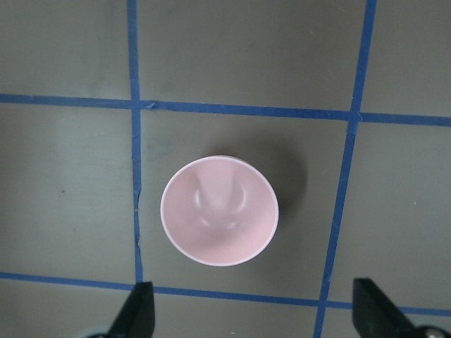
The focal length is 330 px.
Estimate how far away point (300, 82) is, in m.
0.33
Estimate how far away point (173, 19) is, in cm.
32.6
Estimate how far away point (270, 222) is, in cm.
32.9
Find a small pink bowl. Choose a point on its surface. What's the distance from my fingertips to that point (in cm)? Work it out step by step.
Where the fingertips would meet: pixel (251, 287), depth: about 16.0 cm
Small pink bowl: pixel (220, 208), depth: about 37.8 cm
Ahead = object depth - fingertip depth = 37.8 - 16.0 = 21.8 cm
Right of the fingertips: about -2.0 cm
Down from the fingertips: about -1.4 cm
Total distance = sqrt(ahead^2 + right^2 + down^2) = sqrt(21.8^2 + (-2.0)^2 + (-1.4)^2) = 21.9 cm
